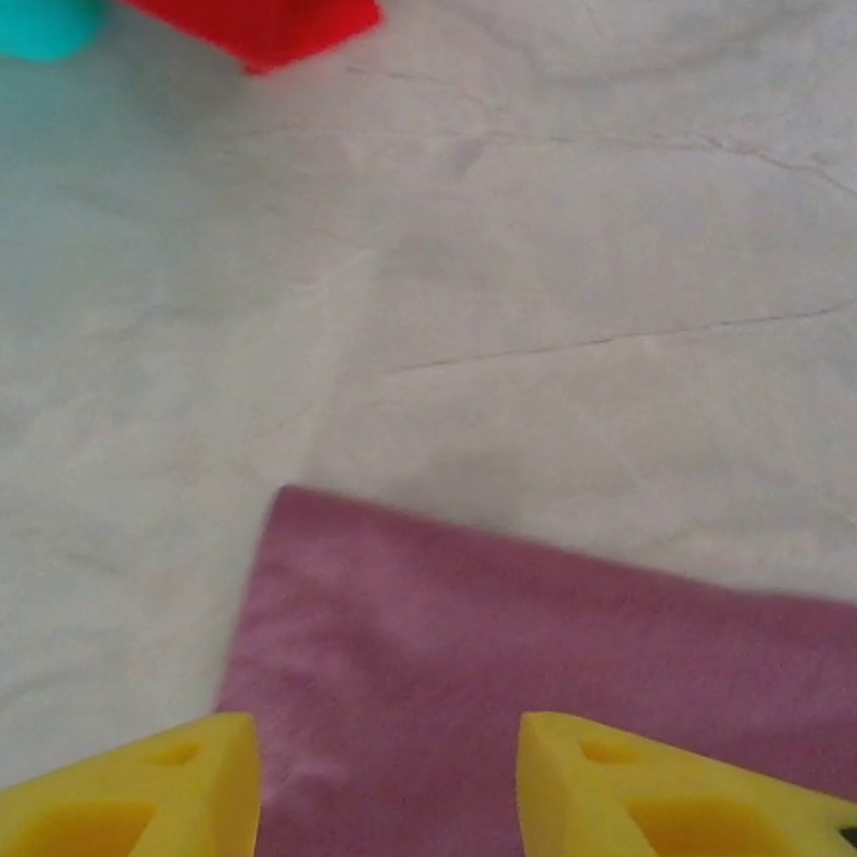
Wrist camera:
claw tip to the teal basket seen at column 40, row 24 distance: 16.0 centimetres
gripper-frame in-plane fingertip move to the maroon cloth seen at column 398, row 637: 0.3 centimetres right; 3.8 centimetres down
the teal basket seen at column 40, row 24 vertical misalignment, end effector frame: 8.4 centimetres up
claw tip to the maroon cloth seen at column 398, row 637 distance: 7.9 centimetres
